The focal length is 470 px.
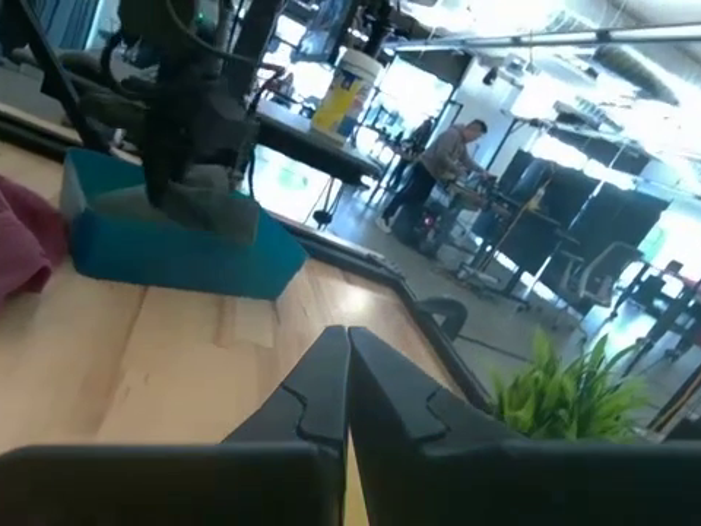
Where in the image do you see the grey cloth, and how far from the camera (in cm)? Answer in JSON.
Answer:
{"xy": [206, 205], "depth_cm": 48.5}

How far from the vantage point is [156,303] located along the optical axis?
1.441 ft

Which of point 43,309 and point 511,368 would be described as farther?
point 511,368

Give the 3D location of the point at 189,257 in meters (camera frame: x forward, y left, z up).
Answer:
(0.464, 0.164, 0.005)

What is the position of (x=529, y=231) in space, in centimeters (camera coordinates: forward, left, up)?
(493.0, -177.5, 31.5)

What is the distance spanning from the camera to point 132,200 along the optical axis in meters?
0.448

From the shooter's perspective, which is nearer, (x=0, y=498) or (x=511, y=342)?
(x=0, y=498)

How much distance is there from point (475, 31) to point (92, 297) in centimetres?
502.1

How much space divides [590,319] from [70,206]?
16.977 feet

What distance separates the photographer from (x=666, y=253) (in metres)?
4.558

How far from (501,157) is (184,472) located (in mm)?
5209

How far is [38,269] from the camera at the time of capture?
1.061 ft

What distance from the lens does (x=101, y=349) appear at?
1.132 ft

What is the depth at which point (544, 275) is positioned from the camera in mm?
4951

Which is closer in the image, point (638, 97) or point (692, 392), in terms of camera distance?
point (692, 392)

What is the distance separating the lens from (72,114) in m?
0.627

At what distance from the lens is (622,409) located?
331 mm

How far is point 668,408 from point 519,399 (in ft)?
11.666
